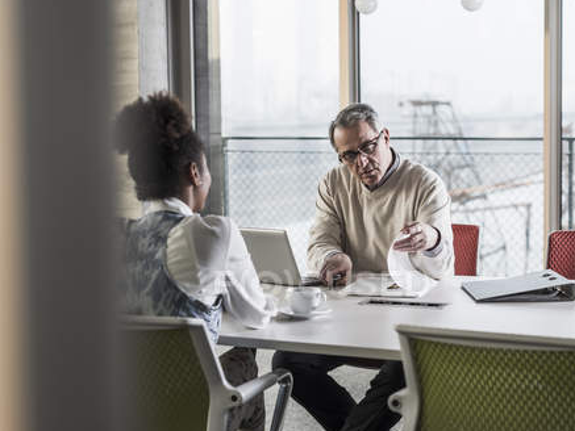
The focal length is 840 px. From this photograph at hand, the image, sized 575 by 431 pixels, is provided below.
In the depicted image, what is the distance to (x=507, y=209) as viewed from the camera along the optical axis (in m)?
4.88

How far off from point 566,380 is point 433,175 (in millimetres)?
1581

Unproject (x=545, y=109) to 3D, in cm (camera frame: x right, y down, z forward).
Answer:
(144, -59, 460)

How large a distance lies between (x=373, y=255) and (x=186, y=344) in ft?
4.37

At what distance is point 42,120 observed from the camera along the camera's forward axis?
0.24 meters

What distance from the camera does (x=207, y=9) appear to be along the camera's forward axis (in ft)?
17.9

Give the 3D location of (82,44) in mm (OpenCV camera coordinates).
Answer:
(-60, -50, 246)

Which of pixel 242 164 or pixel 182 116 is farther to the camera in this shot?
pixel 242 164

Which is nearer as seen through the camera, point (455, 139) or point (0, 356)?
point (0, 356)

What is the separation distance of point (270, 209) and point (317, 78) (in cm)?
90

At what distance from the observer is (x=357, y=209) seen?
312cm

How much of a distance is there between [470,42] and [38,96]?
4.59 m

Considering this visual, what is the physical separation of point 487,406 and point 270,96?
383 cm

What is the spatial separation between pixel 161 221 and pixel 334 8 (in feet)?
11.1

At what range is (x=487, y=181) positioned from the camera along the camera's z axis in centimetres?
484

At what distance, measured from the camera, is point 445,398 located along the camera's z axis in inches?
66.6

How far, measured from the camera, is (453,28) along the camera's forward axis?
4639 millimetres

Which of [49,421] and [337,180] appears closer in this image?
[49,421]

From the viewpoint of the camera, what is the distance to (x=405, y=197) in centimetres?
305

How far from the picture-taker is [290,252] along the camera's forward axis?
2.65 metres

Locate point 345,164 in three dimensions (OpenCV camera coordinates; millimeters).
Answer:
(219, -192, 3158)

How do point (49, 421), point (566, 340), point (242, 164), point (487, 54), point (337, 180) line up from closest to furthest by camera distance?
point (49, 421), point (566, 340), point (337, 180), point (487, 54), point (242, 164)

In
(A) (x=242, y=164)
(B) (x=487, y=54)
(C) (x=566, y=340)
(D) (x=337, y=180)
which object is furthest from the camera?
(A) (x=242, y=164)
